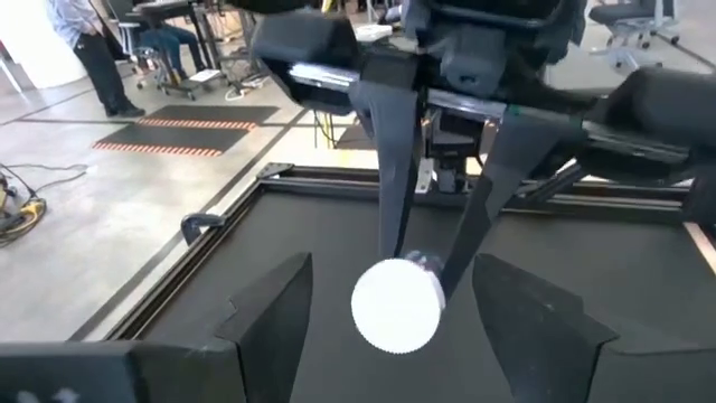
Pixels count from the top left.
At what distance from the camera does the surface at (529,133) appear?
I'd estimate 0.129 metres.
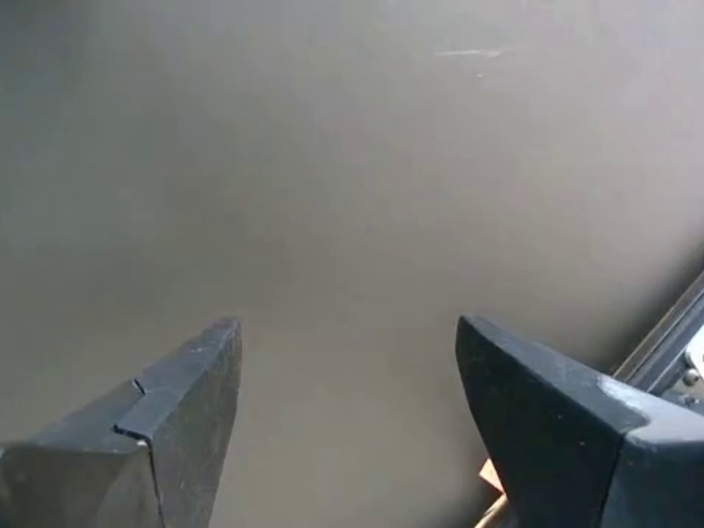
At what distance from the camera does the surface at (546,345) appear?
I'd estimate 0.240 metres.
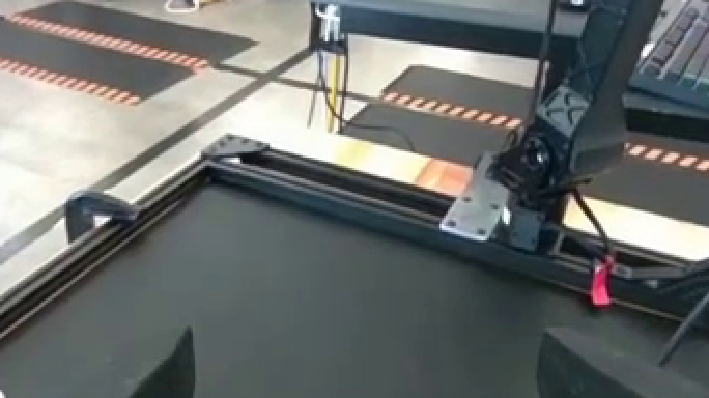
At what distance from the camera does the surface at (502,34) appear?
I'd estimate 0.913 metres.
